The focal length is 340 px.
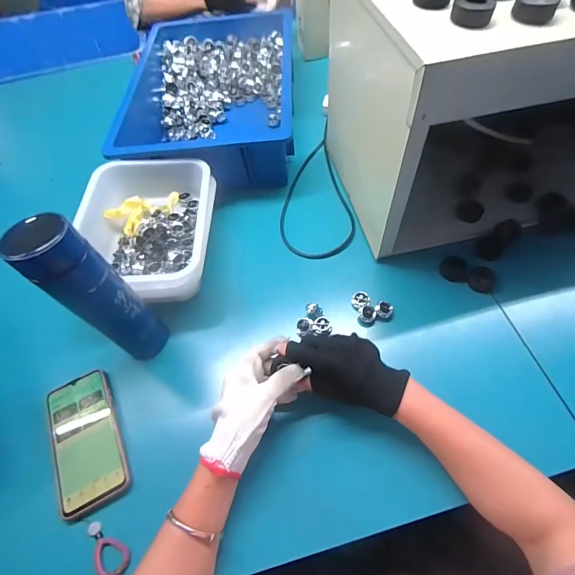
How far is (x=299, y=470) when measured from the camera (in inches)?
16.30

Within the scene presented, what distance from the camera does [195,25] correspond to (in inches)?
33.44

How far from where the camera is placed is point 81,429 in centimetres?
45.7

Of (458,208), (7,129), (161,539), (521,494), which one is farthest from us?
(7,129)

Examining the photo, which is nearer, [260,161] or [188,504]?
[188,504]

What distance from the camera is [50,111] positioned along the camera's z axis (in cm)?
109.5

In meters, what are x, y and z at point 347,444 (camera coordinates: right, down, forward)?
(0.079, 0.203, 0.427)

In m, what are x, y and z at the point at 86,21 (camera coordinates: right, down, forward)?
(-0.787, -1.046, 1.454)

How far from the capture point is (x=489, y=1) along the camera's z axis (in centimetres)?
32.4

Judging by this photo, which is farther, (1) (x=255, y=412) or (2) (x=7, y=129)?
(2) (x=7, y=129)

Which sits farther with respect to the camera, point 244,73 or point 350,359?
point 244,73

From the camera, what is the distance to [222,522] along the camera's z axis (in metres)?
0.351

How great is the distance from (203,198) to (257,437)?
0.363m

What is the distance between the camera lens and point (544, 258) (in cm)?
51.9

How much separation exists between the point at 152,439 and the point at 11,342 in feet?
1.078

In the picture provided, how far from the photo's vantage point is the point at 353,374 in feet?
1.212

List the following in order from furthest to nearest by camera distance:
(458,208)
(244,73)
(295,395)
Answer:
(244,73) → (458,208) → (295,395)

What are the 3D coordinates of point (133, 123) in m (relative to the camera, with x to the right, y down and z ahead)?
(-0.334, -0.357, 0.791)

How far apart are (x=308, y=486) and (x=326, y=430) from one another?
69 mm

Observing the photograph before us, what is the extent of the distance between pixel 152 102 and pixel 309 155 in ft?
1.266

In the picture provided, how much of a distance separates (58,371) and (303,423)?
20.43 inches

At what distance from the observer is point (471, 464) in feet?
1.094

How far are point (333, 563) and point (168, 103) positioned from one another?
0.974 metres
